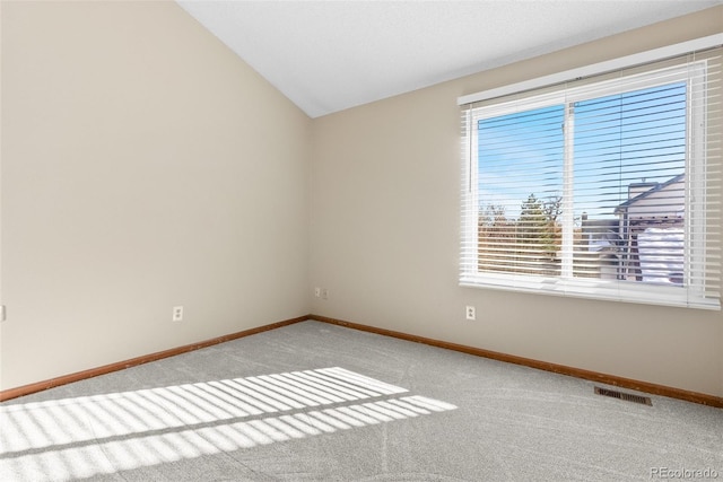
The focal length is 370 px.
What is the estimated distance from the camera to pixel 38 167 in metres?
2.31

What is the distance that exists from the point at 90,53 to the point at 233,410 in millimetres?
2579

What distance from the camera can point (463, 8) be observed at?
247 cm

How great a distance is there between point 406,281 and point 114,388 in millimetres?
2413

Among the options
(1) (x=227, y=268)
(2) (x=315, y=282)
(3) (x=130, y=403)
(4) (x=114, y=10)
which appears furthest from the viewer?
(2) (x=315, y=282)

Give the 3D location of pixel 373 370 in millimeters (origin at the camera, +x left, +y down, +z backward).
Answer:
(-90, 981, -2768)

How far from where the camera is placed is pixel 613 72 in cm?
249

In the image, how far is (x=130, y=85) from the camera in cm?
274

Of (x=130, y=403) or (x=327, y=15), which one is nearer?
(x=130, y=403)

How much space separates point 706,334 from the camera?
2.21 metres

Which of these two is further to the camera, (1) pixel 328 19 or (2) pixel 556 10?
(1) pixel 328 19

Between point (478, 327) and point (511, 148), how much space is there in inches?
59.8

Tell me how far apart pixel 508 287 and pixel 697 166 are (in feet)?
4.52

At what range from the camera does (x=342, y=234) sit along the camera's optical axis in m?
4.04

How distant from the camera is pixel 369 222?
381 cm

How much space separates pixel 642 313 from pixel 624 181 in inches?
34.8

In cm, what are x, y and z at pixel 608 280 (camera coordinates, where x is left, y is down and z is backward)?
(-173, 28, -256)

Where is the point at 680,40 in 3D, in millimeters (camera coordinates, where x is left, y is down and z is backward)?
(-1984, -1250, -2277)

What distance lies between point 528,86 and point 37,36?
3349 mm

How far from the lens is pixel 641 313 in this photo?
2.40m

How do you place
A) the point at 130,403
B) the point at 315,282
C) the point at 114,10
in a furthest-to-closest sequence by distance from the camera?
the point at 315,282
the point at 114,10
the point at 130,403

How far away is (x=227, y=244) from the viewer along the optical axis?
136 inches

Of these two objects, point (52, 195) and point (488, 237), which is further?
point (488, 237)
